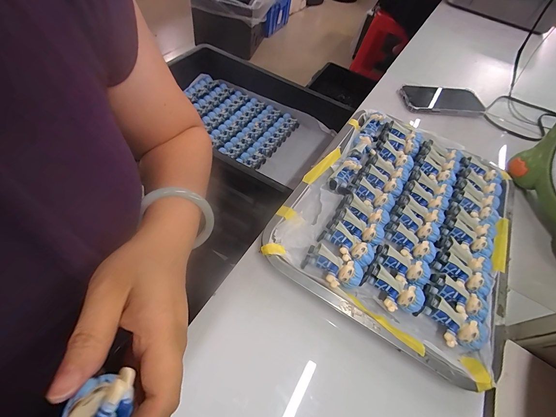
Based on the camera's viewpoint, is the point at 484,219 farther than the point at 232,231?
No

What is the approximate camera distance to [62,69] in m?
0.149

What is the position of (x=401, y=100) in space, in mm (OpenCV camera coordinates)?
(245, -214, 531)

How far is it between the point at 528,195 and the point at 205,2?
2.144 meters

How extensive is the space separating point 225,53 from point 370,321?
0.927 meters

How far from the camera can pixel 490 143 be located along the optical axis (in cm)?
51.1

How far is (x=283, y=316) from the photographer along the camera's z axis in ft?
0.893

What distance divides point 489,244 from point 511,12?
936mm

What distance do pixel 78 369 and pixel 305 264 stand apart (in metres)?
0.214

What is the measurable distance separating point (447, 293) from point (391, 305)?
0.063 meters

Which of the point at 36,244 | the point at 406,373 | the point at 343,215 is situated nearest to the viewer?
the point at 36,244

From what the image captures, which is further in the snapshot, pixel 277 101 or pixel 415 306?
pixel 277 101

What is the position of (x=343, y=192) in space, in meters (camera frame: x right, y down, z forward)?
(0.087, -0.022, 0.358)

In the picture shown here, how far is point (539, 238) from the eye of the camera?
38.5cm

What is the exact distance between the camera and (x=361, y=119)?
0.457 meters

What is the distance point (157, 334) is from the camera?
0.135 metres

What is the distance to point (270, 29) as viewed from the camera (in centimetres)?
231.6

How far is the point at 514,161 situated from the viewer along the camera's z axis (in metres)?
0.416

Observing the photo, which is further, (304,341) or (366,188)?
(366,188)

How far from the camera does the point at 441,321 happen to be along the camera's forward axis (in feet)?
0.875

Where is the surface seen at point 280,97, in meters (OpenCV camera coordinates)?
(0.009, -0.371, 0.899)

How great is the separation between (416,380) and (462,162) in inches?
12.60

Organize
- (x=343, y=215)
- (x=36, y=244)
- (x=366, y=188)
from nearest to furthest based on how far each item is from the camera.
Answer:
1. (x=36, y=244)
2. (x=343, y=215)
3. (x=366, y=188)
